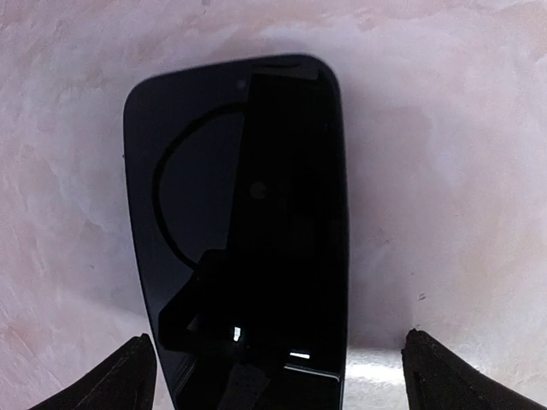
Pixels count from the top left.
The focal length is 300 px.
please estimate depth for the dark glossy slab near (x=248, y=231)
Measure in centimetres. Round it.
Its depth is about 10 cm.
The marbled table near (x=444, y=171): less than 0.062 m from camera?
No
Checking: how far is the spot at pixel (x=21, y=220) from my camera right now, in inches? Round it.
About 5 in.
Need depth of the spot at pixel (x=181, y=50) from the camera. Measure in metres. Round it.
I'd estimate 0.10 m.
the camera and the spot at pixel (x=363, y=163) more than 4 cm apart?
Yes
